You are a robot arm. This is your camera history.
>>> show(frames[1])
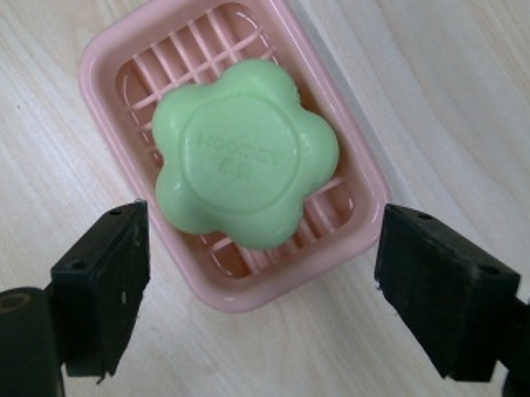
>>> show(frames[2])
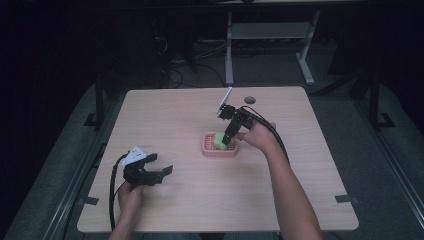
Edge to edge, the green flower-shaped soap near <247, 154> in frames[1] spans 62 millimetres.
